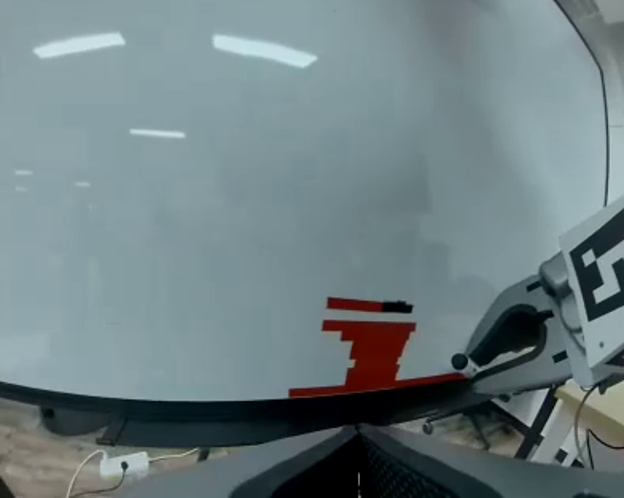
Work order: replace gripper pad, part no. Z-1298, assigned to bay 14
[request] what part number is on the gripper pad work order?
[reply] The part number is Z-1298.
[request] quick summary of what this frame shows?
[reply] A wrist or gripper camera looks over a large glossy pale surface with red blocky shapes near its lower edge, a grey mechanical part with a black-and-white marker on the right, and a bit of floor with cables below.
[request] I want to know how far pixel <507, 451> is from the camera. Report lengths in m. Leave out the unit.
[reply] 0.74
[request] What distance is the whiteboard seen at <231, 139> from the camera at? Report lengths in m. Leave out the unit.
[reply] 0.18
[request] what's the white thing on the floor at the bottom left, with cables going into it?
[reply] It's a white power strip with cables plugged in.
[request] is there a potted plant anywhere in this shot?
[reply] No, no plant in view.
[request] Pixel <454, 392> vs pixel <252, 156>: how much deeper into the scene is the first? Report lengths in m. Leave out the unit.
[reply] 0.06
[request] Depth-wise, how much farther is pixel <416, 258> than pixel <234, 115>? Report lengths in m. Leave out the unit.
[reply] 0.05
